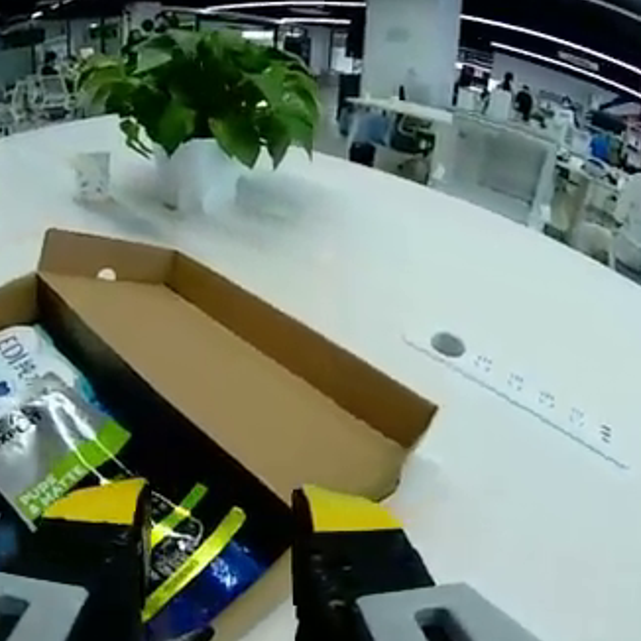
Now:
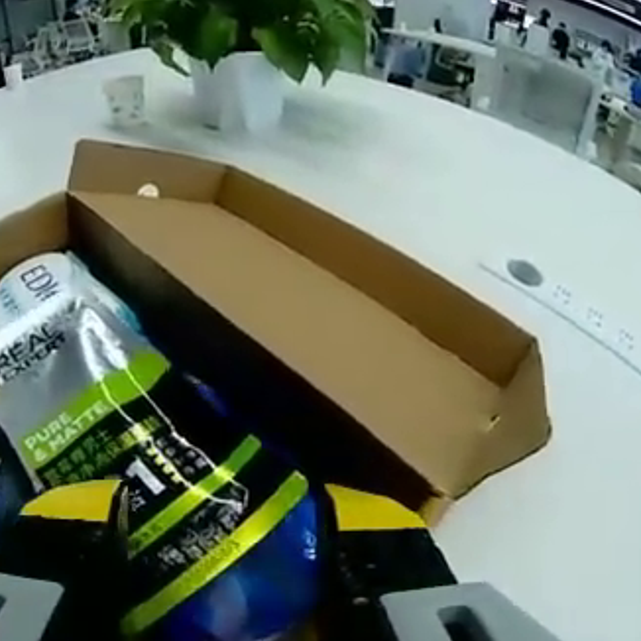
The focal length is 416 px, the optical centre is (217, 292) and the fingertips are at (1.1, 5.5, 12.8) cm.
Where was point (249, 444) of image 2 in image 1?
[198, 489]
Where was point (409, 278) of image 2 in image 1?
[331, 358]
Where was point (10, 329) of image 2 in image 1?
out of view
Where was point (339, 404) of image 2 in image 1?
[255, 475]
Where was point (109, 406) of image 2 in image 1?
[85, 468]
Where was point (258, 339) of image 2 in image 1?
[192, 418]
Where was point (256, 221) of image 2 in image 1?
[199, 303]
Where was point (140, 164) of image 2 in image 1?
[100, 250]
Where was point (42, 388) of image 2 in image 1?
[27, 456]
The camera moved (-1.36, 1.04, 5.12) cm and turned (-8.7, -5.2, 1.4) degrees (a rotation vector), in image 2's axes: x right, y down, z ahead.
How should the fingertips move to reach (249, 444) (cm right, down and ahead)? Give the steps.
In image 1: (198, 489)
Lens distortion: too large to triangulate
Depth ≈ 14.8 cm
Right of the camera ≈ 1.2 cm
Down from the camera ≈ 5.7 cm
Offset = (right, down, depth) − fingertips = (1.2, 5.7, 14.8) − (1.1, 5.5, 12.8) = (0.1, 0.2, 2.0) cm
Would the fingertips close on that exact spot? no
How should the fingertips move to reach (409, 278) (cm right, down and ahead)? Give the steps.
In image 1: (331, 358)
Lens distortion: too large to triangulate
Depth ≈ 26.3 cm
Right of the camera ≈ 13.2 cm
Down from the camera ≈ -1.0 cm
Offset = (right, down, depth) − fingertips = (13.2, -1.0, 26.3) − (1.1, 5.5, 12.8) = (12.1, -6.5, 13.5) cm
Would the fingertips close on that exact spot? no
